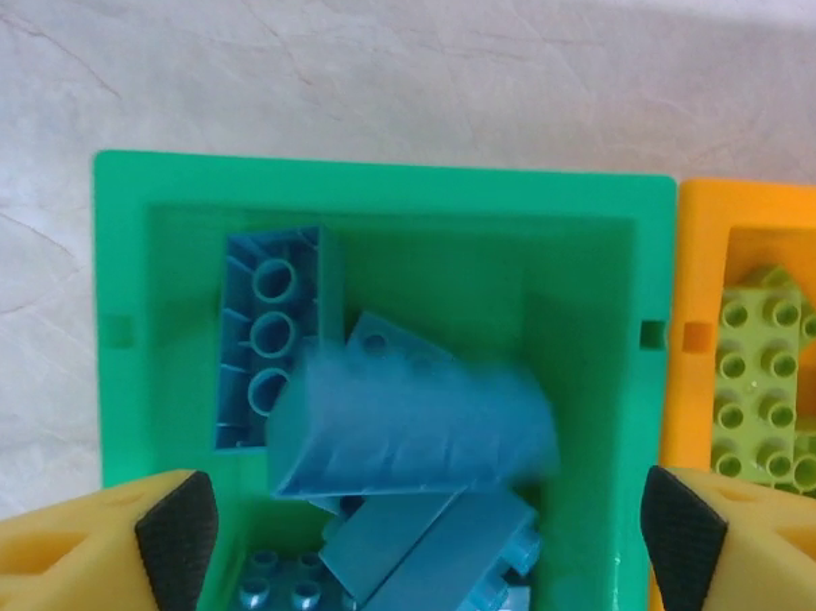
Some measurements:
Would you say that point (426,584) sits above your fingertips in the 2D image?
No.
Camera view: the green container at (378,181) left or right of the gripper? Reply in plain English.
left
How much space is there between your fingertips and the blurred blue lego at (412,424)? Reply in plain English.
Approximately 0.04 meters.
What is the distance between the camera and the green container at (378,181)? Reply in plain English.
The camera is 0.12 meters from the green container at (378,181).
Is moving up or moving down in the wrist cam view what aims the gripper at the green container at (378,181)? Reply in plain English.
Should be up.
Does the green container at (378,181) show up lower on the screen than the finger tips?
No.
